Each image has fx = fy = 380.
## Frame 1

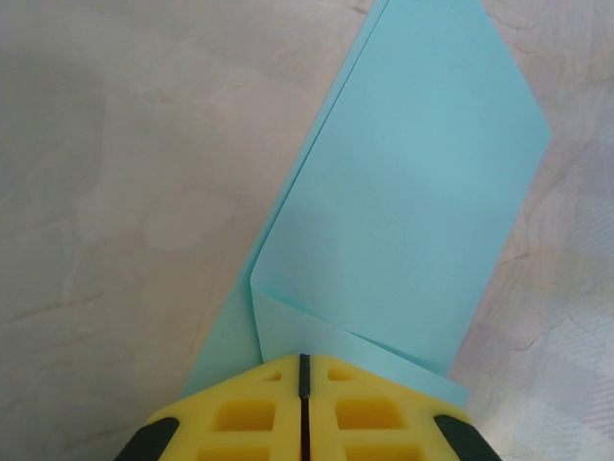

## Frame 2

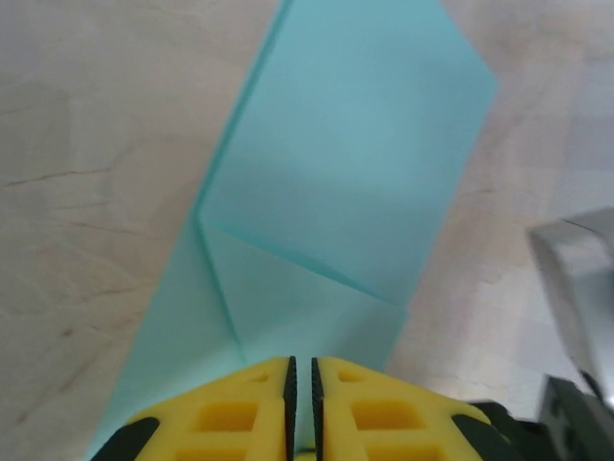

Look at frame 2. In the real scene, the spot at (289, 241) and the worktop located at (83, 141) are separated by 0.057m, point to point.
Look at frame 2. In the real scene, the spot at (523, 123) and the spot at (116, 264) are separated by 0.192m, point to point.
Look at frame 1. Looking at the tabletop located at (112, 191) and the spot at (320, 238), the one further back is the spot at (320, 238).
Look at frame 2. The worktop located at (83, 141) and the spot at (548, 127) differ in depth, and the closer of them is the worktop located at (83, 141).
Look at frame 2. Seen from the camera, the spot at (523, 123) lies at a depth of 0.188m.
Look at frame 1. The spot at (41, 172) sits 0.054m from the camera.
